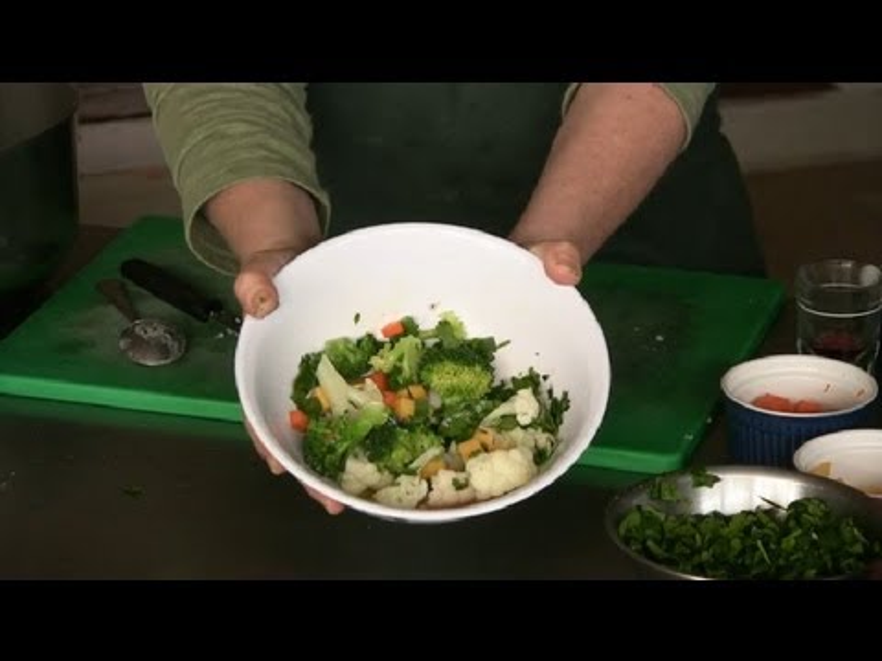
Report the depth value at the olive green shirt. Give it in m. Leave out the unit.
2.1
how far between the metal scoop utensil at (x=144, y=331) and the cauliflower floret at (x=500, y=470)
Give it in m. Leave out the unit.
0.4
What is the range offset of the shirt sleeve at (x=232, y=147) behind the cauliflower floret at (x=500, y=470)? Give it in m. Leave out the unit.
0.3
